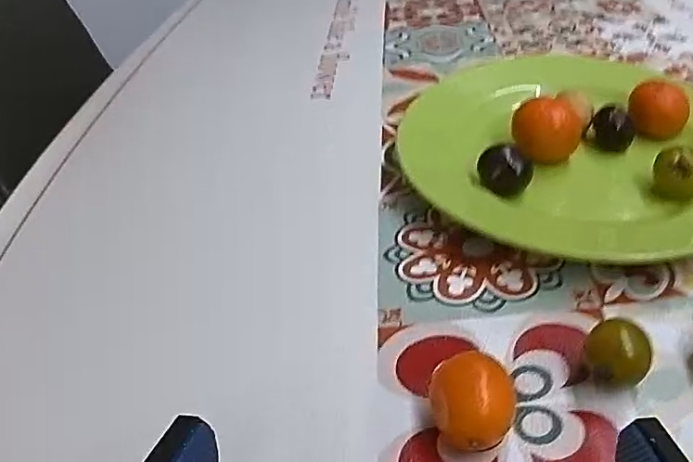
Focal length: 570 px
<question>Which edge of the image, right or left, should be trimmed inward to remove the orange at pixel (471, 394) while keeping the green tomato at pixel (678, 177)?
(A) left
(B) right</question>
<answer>(A)</answer>
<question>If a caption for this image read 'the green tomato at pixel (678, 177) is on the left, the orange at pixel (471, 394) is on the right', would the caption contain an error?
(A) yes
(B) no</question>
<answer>(A)</answer>
